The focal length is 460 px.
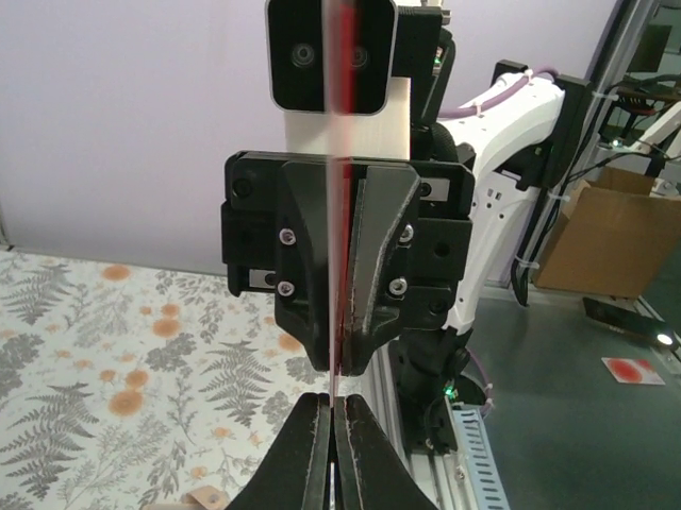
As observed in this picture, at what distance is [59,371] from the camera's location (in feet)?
1.985

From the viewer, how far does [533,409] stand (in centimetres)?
68.3

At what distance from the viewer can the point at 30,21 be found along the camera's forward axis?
2.189 feet

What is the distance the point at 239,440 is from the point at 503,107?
0.477m

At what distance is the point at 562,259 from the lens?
3.010ft

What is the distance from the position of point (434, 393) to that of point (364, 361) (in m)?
0.551

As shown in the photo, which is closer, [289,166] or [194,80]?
[289,166]

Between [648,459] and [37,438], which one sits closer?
[37,438]

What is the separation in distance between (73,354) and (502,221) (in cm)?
59.4

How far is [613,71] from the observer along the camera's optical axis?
699mm

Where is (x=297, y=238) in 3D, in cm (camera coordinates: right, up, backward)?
(-1.4, 0.5, -14.3)

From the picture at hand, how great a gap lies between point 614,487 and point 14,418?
0.754 meters

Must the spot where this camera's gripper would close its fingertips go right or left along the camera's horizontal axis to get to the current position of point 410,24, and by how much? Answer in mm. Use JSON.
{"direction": "right", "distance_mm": 25}

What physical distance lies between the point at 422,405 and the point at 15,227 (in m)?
0.807

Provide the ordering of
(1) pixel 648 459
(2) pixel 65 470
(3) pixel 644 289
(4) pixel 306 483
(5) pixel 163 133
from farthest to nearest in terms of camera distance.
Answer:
(3) pixel 644 289
(5) pixel 163 133
(1) pixel 648 459
(2) pixel 65 470
(4) pixel 306 483

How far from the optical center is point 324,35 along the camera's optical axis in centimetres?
15.0

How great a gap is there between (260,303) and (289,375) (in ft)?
0.547

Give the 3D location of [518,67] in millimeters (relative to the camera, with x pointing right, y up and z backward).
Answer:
(174, 184, -455)

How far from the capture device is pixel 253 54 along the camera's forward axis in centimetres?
70.7

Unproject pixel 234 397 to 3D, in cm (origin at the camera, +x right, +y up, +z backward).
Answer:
(-14.4, -19.4, -61.9)

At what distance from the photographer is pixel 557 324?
0.870 m

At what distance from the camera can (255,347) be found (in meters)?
0.703

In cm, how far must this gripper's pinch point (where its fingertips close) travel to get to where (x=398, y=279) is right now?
8.7

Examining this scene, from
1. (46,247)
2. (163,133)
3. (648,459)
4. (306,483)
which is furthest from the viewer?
(46,247)

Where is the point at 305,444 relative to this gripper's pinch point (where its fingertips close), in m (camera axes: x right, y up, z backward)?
(-0.004, 0.006, 0.026)

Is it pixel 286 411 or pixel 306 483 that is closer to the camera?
pixel 306 483

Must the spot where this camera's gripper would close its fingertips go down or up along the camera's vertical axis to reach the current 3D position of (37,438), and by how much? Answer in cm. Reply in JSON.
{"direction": "down", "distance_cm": 18.1}
